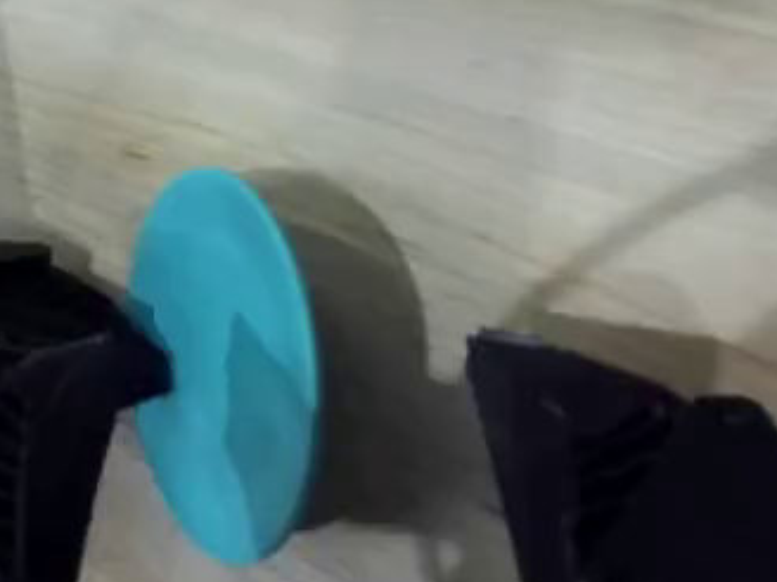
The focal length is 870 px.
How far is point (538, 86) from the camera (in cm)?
23.3
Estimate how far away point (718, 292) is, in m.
0.211
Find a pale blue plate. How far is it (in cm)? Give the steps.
Pixel: (216, 280)
Endpoints: (218, 170), (234, 565)
Size in pixels = √((234 - 218)² + (565 - 170)²) = 395 px
Actual size ≈ 11.3 cm
Depth = focal length · actual size / size in pixels = 870 · 11.3 / 395 = 24.9 cm
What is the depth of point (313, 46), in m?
0.267
